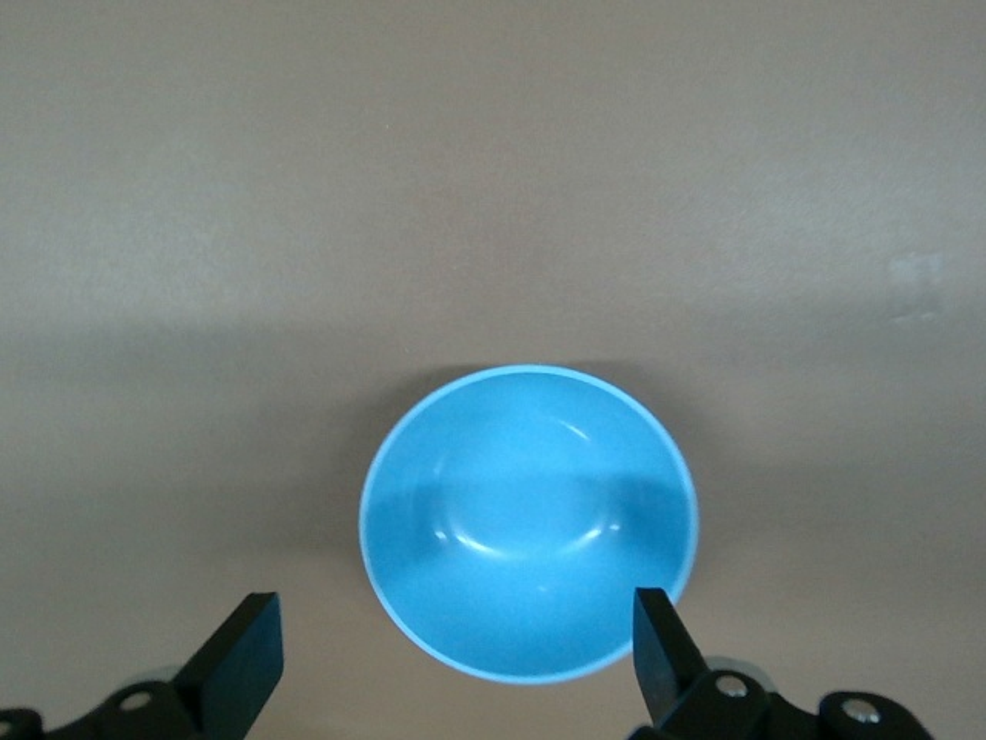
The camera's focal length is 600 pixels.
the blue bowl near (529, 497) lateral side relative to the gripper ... right
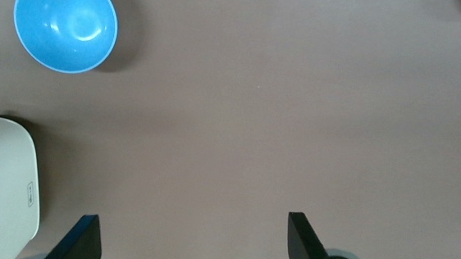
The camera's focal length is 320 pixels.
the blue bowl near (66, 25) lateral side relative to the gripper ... left
